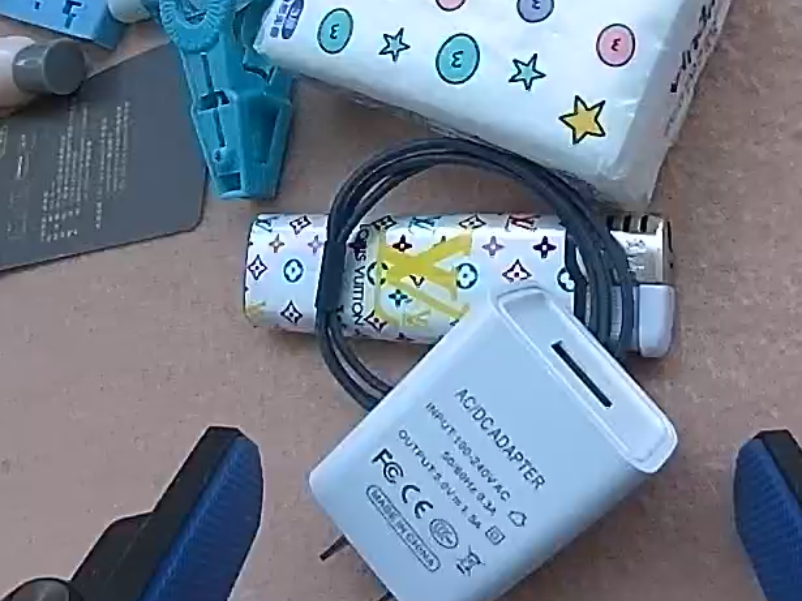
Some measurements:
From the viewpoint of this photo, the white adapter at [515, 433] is 10.9 centimeters away.
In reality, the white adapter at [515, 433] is 3.3 centimeters wide.
